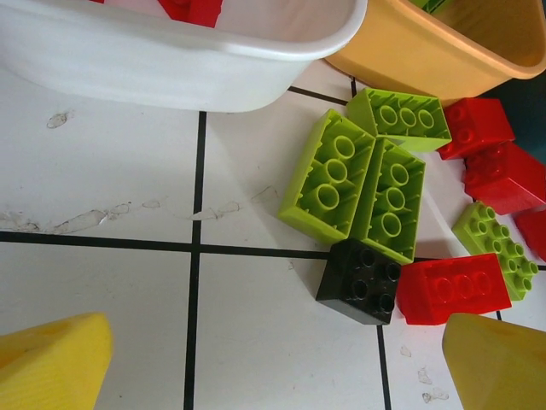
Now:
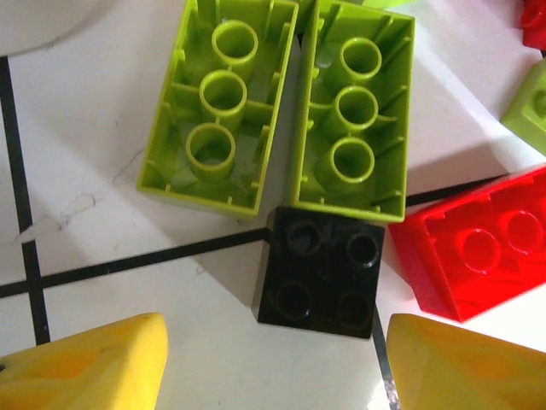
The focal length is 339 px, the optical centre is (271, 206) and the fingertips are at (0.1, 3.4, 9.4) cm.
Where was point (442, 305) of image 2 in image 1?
[424, 316]
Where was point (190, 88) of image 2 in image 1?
[319, 163]
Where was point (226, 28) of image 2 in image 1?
[341, 138]
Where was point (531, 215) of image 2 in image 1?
[468, 279]
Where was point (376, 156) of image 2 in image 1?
[401, 226]
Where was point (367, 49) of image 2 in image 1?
[402, 171]
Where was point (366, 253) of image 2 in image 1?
[394, 274]
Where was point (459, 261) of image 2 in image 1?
[435, 293]
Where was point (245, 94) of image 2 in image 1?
[346, 175]
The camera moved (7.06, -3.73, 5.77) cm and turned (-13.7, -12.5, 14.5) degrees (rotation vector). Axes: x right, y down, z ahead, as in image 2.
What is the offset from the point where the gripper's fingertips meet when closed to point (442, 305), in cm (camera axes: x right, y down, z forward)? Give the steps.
In image 1: (424, 316)
Lens distortion: small
With the camera's turn undone = (424, 316) rotated by (13.7, 12.5, -14.5) degrees = (532, 186)
Disparity in y = 186 - 305 = -119 px
Pixels from centre = 186 - 206 = -20 px
Depth = (focal length * move down - pixels from centre * move ahead) / disparity = (339 * (-3.73) - (-20) * 5.77) / (-119) = (-1264.47 - (-115.4)) / (-119) = -1149.07 / (-119) = 9.7 cm
Right of the camera = (x - centre x) * depth / focal length = (442 - 271) * 9.7 / 339 = 4.9 cm
Down from the camera = (y - centre y) * depth / focal length = (305 - 206) * 9.7 / 339 = 2.8 cm
Offset = (right, down, depth) - fingertips = (4.9, 2.8, 9.7) - (0.1, 3.4, 9.4) = (4.8, -0.6, 0.3) cm
Between the fingers? maybe
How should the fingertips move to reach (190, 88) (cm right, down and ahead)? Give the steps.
In image 1: (319, 163)
Lens distortion: small
With the camera's turn undone = (319, 163) rotated by (13.7, 12.5, -14.5) degrees = (378, 49)
Disparity in x = 378 - 190 = 188 px
Pixels from centre = 378 - 271 = 107 px
Depth = (focal length * move right - pixels from centre * move ahead) / disparity = (339 * 7.06 - 107 * 5.77) / 188 = (2393.34 - 617.39) / 188 = 1775.95 / 188 = 9.4 cm
Right of the camera = (x - centre x) * depth / focal length = (190 - 271) * 9.4 / 339 = -2.2 cm
Down from the camera = (y - centre y) * depth / focal length = (88 - 206) * 9.4 / 339 = -3.3 cm
Offset = (right, down, depth) - fingertips = (-2.2, -3.3, 9.4) - (0.1, 3.4, 9.4) = (-2.3, -6.7, 0.0) cm
Between the fingers? no
